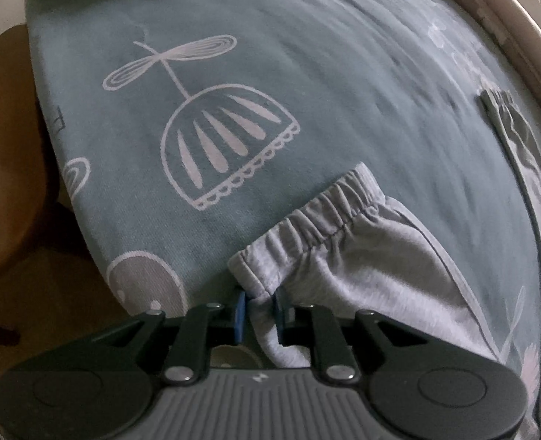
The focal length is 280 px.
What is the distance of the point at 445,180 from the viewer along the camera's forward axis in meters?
0.223

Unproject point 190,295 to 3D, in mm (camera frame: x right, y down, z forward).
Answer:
(-47, 45, 155)

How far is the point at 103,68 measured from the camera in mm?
178

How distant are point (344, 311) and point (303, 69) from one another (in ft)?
0.643

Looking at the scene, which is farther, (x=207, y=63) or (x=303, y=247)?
(x=207, y=63)

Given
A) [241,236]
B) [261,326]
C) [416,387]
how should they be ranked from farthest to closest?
[241,236] → [261,326] → [416,387]

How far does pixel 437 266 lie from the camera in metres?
0.163

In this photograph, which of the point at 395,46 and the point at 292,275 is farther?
the point at 395,46

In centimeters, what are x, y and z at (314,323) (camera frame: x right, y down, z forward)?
(1.5, 3.4, 8.6)

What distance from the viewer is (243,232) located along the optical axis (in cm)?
17.0

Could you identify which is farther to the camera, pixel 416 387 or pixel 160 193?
pixel 160 193

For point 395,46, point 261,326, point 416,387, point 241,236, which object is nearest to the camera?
point 416,387

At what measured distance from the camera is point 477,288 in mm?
203

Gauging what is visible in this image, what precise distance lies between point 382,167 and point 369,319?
15.2 centimetres

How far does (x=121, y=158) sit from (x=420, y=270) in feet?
0.709

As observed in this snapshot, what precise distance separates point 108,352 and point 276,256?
0.106 metres

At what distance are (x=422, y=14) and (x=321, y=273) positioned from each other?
509 millimetres

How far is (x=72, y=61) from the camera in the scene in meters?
0.174

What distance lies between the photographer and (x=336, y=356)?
0.215 feet

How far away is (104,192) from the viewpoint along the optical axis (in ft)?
0.521

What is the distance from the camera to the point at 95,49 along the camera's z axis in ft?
0.592

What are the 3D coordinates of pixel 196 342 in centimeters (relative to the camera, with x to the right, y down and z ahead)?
(-2.1, 3.5, 7.1)

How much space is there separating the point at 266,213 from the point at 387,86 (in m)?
0.187
